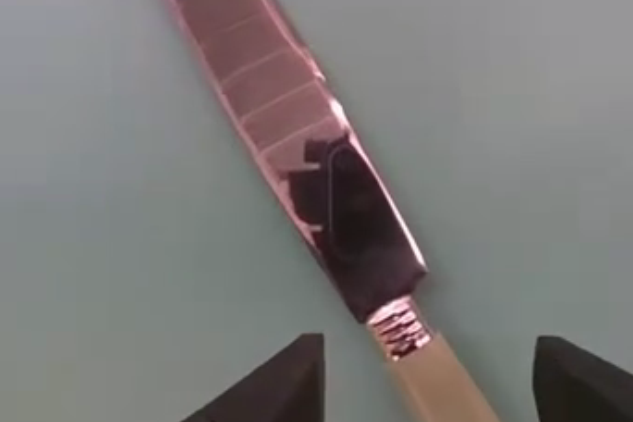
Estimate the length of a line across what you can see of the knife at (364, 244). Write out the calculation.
True span ≈ 1.7 cm
Edge pixels: (324, 267), (403, 222)
Span in pixels = √((403 − 324)² + (267 − 222)²) = 91 px
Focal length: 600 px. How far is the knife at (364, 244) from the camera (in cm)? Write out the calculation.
Depth = focal length × true span / span in pixels = 600 × 1.7 / 91 = 11.2 cm
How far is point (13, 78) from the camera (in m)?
0.109
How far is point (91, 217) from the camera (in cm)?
11.3
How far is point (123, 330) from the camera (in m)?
0.117
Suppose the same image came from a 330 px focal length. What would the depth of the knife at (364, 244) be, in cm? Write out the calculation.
Depth = focal length × true span / span in pixels = 330 × 1.7 / 91 = 6.2 cm
